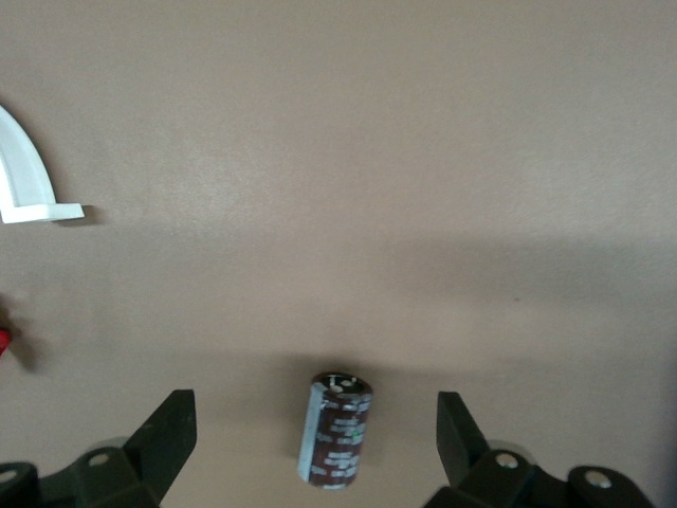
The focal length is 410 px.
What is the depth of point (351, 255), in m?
0.208
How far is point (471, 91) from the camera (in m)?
0.197
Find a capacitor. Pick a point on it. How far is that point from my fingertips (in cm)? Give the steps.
Where the fingertips would meet: at (316, 413), depth ≈ 16.4 cm
Capacitor: at (339, 428), depth ≈ 18.6 cm
Ahead = object depth − fingertip depth = 18.6 − 16.4 = 2.2 cm
Right of the fingertips ≈ 0.9 cm
Down from the fingertips ≈ 1.5 cm
Straight-line distance = √(ahead² + right² + down²) = √(2.2² + 0.9² + 1.5²) = 2.8 cm
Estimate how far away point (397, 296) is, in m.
0.208
